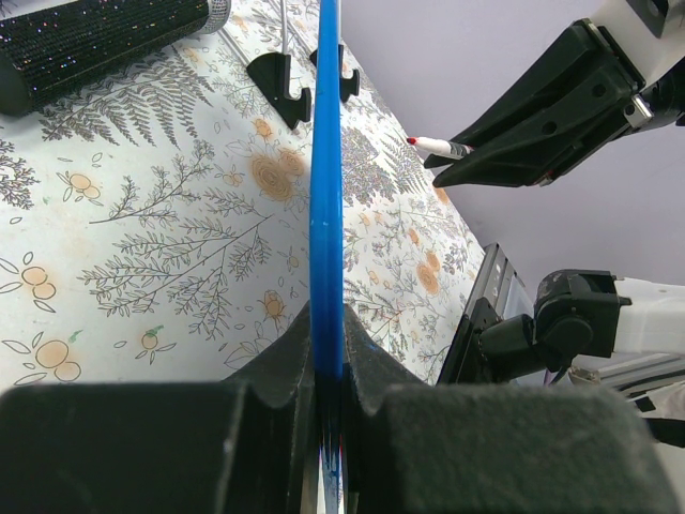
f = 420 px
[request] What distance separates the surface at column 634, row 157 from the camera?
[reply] About 588 millimetres
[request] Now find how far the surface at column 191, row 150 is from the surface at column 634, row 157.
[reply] About 607 millimetres
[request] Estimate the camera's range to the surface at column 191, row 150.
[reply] About 292 millimetres
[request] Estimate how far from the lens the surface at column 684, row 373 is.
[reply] About 638 millimetres
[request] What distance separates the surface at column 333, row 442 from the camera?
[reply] About 100 millimetres
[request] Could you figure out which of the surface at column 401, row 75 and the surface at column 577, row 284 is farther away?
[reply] The surface at column 401, row 75
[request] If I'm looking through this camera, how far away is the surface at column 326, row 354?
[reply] About 88 millimetres
